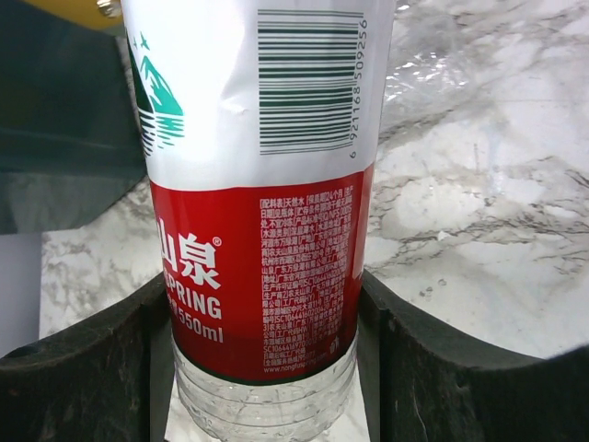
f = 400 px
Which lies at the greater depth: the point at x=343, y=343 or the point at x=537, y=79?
The point at x=537, y=79
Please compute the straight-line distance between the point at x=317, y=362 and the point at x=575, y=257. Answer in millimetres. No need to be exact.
~246 millimeters
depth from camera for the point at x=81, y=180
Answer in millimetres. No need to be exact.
~478 millimeters
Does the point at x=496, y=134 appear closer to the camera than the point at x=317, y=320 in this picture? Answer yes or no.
No
